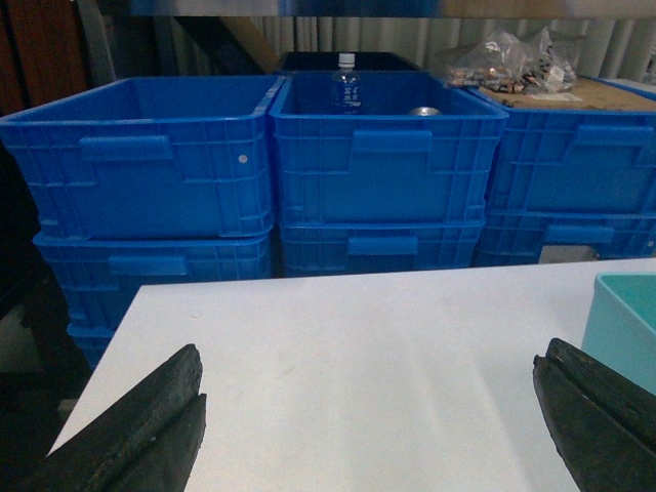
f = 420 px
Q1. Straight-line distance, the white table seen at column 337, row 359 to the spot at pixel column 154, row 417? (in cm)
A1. 38.0

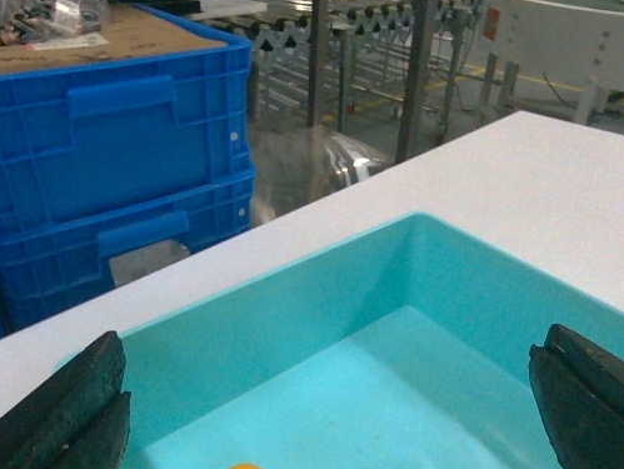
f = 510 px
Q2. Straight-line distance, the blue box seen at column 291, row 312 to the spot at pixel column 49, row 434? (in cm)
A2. 31.3

